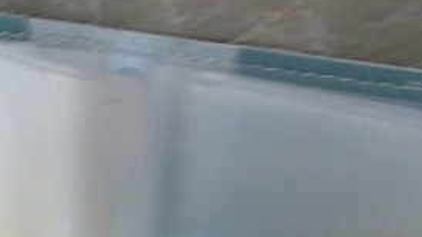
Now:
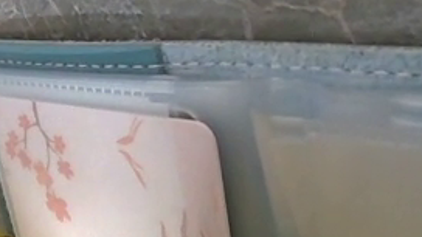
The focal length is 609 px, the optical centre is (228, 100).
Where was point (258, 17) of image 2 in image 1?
out of view
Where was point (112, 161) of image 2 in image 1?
out of view
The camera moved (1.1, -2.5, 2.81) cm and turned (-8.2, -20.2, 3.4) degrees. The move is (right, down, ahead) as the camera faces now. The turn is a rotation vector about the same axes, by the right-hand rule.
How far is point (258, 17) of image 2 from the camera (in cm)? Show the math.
In image 1: out of view, so can't triangulate
Estimated depth ≈ 8.3 cm
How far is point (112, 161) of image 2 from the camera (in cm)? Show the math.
In image 1: out of view, so can't triangulate
Estimated depth ≈ 9.9 cm
